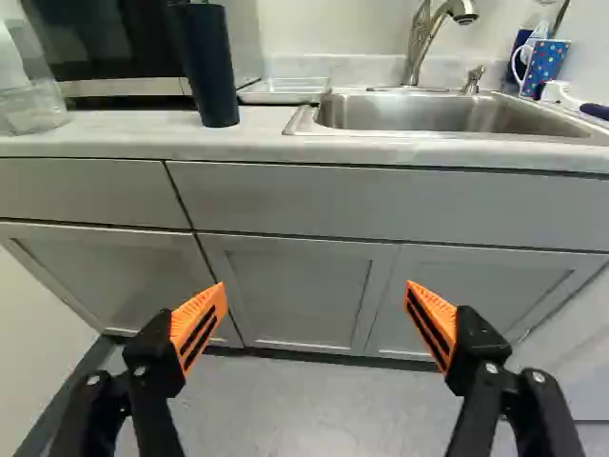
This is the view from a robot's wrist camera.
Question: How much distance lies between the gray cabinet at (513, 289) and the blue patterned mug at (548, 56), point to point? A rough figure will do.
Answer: 26in

